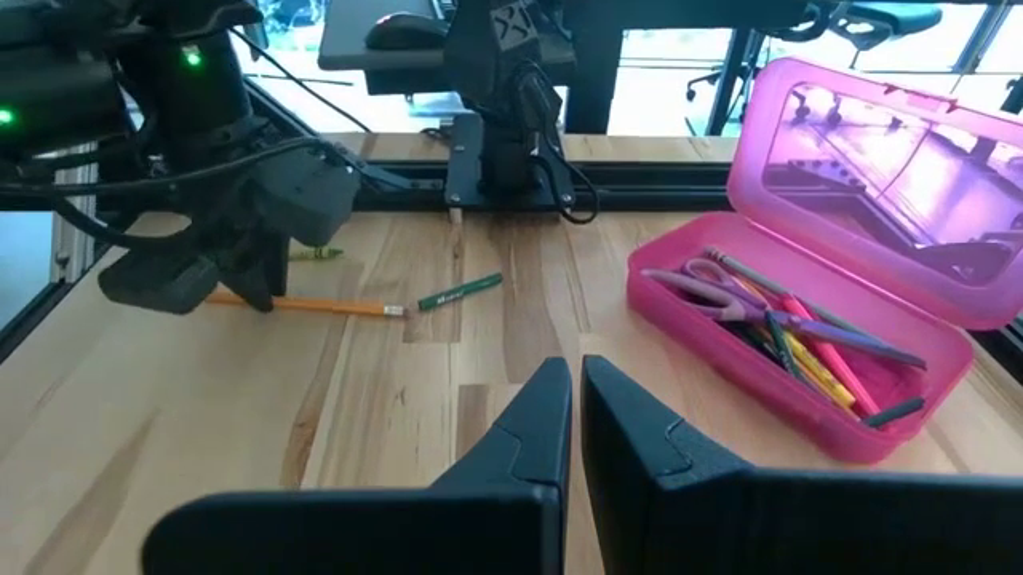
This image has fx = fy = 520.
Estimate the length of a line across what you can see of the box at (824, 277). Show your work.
True span ≈ 21.7 cm
Endpoints: (743, 387), (955, 104)
Apparent span = √((955 − 743)² + (387 − 104)²) = 354 px
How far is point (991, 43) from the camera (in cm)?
307.6
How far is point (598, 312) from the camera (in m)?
0.419
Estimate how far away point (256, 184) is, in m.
0.304
